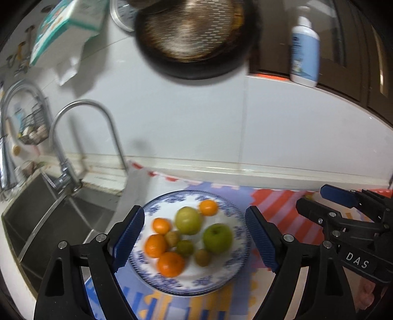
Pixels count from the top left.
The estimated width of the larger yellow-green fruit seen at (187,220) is 4.7 cm.
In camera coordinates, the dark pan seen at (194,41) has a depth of 16.9 cm.
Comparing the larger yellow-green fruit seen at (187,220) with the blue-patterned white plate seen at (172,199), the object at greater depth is the blue-patterned white plate.
